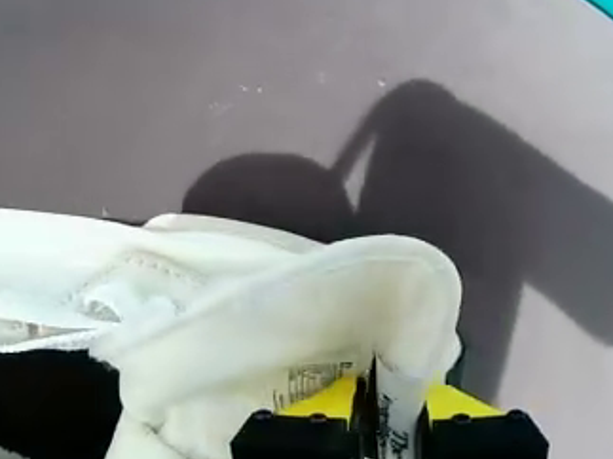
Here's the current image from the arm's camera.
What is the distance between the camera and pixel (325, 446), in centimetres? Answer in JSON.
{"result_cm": 8}
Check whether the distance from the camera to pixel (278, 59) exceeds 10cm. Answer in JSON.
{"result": true}
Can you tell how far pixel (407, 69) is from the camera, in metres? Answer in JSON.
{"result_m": 0.18}
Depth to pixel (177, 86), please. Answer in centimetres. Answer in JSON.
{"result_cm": 15}
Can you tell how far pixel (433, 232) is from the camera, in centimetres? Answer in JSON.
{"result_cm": 18}
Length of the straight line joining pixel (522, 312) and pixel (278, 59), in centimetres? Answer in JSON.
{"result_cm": 18}
